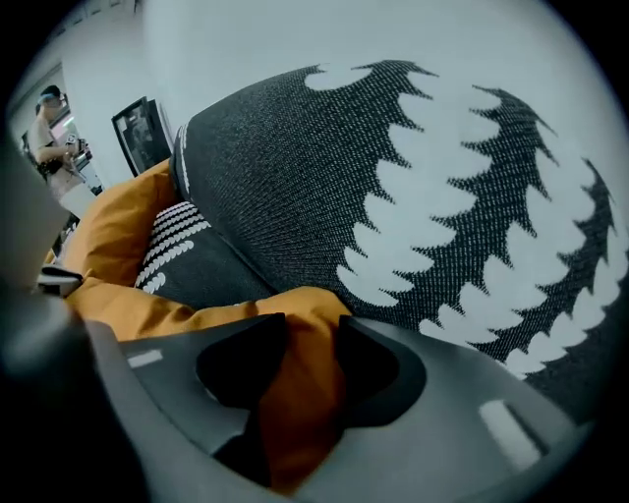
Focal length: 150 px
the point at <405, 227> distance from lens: 65 mm
